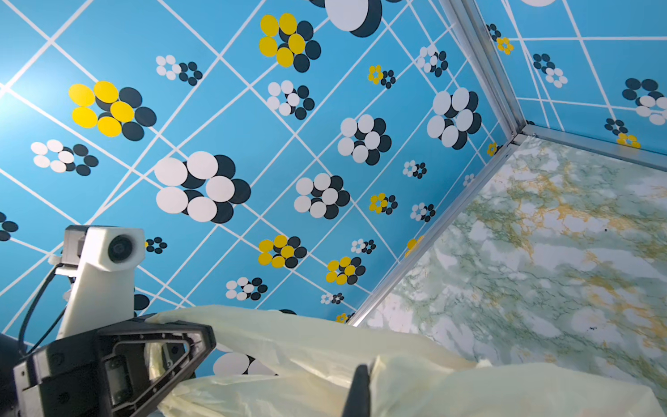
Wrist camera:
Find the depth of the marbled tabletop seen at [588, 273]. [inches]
16.2 inches, roughly.
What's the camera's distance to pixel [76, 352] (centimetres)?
About 22.4 centimetres.
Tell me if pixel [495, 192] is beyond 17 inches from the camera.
Yes.
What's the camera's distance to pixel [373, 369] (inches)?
Maybe 3.4 inches.
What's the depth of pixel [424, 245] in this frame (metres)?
0.698 metres.
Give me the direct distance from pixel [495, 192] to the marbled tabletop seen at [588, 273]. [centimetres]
Somewhere around 24.0 centimetres.
